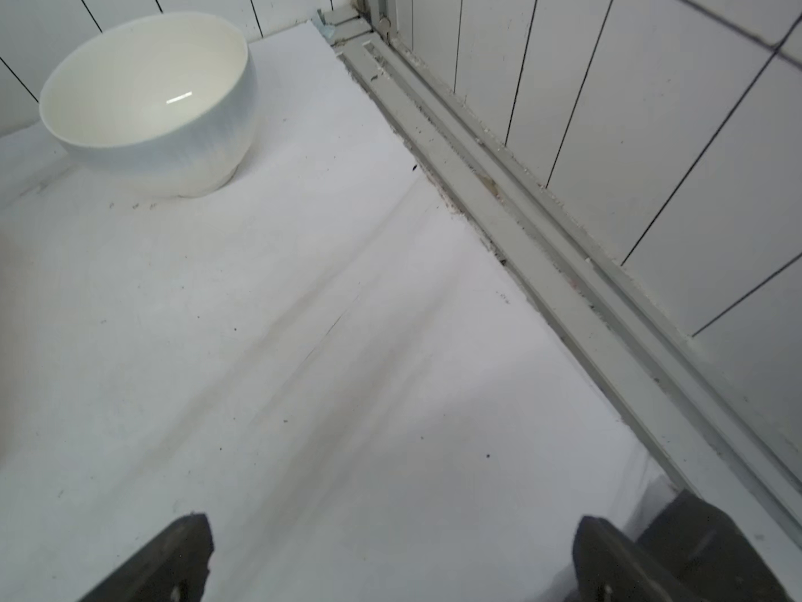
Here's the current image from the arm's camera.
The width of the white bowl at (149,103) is 12.0 centimeters.
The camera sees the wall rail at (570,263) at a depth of 23.2 centimeters.
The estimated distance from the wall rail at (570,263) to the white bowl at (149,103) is 29.5 centimeters.
